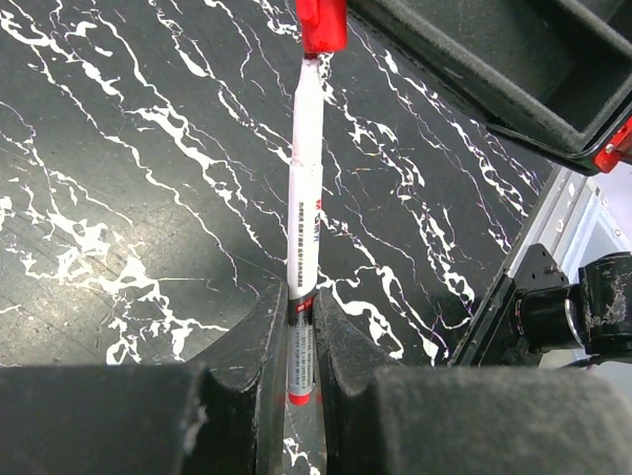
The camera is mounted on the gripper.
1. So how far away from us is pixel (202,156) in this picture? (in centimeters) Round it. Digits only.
31
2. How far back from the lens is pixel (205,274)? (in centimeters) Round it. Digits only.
28
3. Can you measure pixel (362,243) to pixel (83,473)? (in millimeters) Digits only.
339
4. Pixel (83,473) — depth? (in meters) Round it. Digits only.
0.03
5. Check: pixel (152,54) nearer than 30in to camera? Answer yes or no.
Yes
